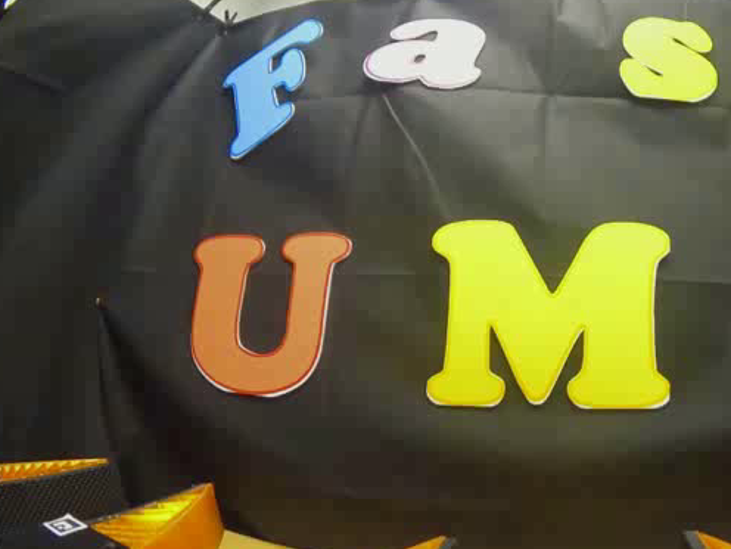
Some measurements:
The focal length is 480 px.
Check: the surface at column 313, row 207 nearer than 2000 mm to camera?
Yep.

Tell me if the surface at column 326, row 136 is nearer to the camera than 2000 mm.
Yep.

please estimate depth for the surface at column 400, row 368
706 mm.

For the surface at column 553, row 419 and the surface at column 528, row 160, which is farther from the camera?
The surface at column 528, row 160.

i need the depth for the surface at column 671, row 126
663 mm.

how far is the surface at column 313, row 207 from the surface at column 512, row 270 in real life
369 mm.

